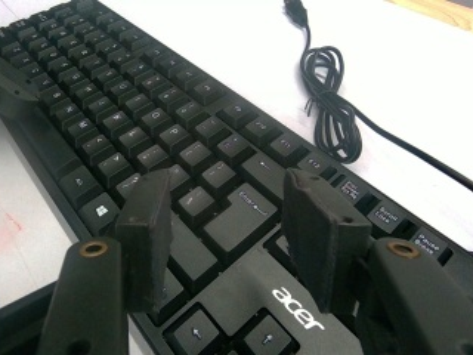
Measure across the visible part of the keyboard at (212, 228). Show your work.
True span ≈ 12.9 cm
Opposite edges: (141, 333), (283, 126)
Span in pixels = √((283 − 141)² + (333 − 126)²) = 251 px
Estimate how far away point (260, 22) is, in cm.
30.3
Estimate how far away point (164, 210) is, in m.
0.088
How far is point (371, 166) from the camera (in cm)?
19.6
